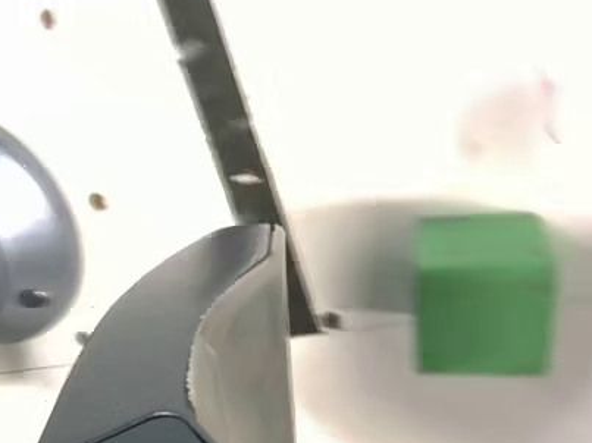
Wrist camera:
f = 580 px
### After exchanging the two side halves of this picture, would the left half contain the green cube seen at x=485, y=277?
Yes

### Tapping the green cube seen at x=485, y=277 on its left edge sends it which way, away from the centre or toward the centre of the image?
Away from the centre

